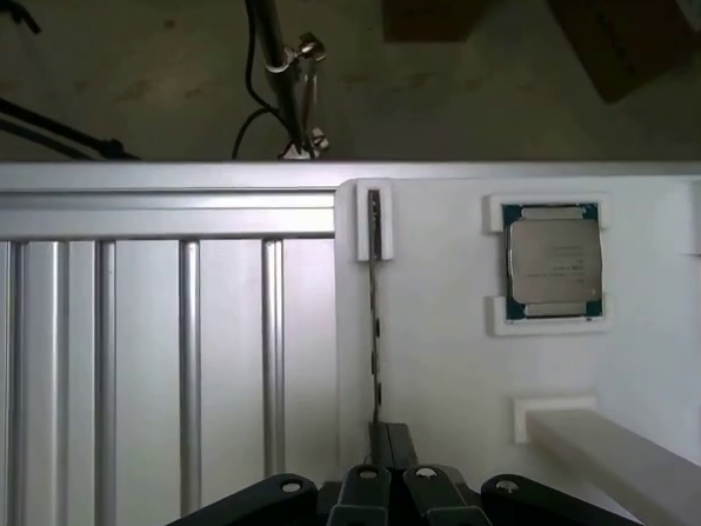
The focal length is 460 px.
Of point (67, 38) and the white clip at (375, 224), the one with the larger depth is point (67, 38).
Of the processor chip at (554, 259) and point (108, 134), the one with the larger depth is point (108, 134).
